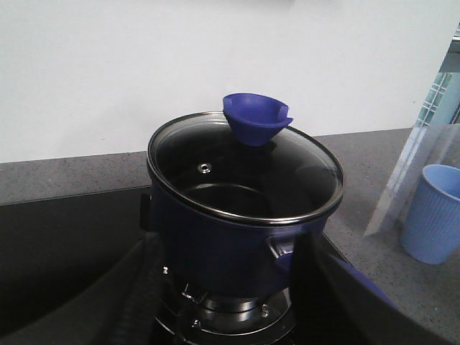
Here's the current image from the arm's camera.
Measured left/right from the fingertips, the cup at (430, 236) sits 24.0cm to the right.
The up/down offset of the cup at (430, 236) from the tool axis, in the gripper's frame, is 16.3cm down.
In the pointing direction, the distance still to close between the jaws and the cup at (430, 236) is 26.3cm.
